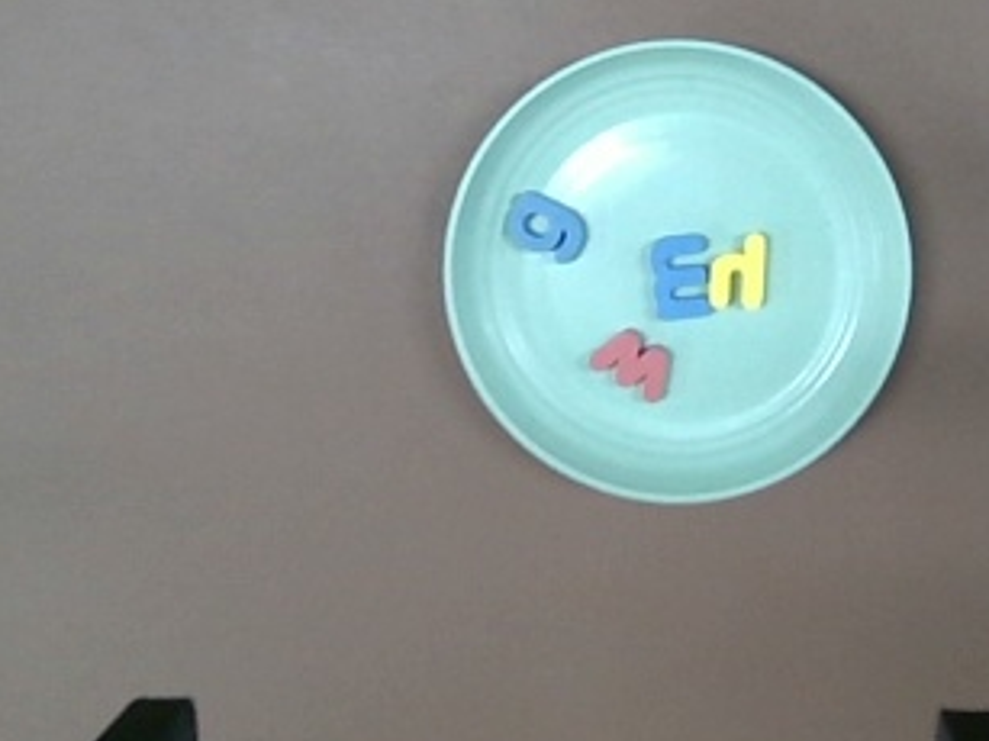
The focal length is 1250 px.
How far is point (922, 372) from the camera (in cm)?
56.0
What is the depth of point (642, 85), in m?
0.54
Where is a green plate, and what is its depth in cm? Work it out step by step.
Position in the image: (662, 140)
Endpoints: (446, 272), (910, 272)
Apparent span = 910 − 446 = 464 px
Physical span ≈ 19.9 cm
Depth = focal length × physical span / apparent span = 1250 × 19.9 / 464 = 53.6 cm
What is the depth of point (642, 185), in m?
0.55
